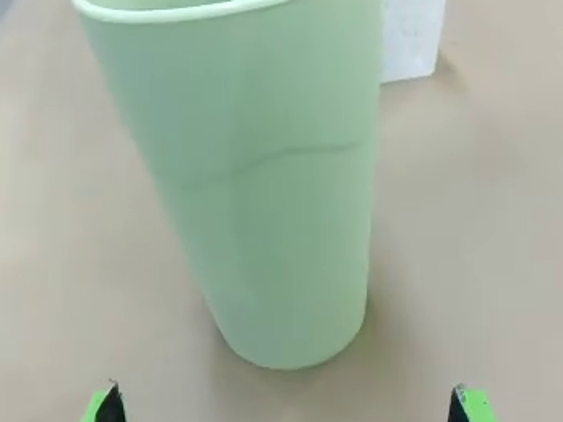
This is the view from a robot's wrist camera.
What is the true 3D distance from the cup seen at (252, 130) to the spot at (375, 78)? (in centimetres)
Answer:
roughly 4.2 cm
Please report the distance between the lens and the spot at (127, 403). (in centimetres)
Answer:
roughly 23.4 cm
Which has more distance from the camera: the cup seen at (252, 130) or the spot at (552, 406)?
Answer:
the spot at (552, 406)
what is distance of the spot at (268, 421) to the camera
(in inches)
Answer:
roughly 8.7 in
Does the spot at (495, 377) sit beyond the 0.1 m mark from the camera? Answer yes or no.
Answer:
yes
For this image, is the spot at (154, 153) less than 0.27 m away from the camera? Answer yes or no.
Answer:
yes
